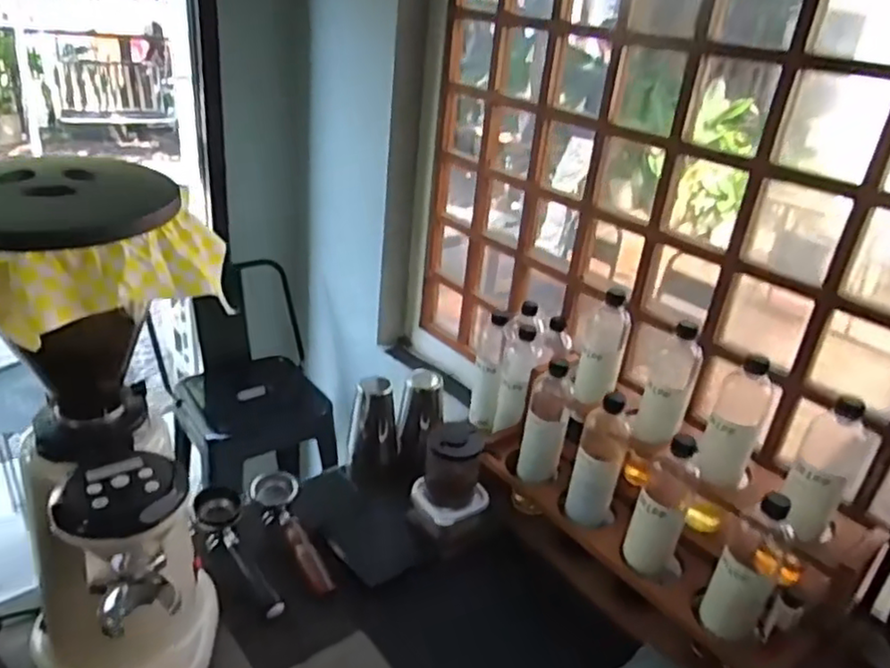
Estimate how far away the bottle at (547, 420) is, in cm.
104.8
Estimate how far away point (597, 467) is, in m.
0.938
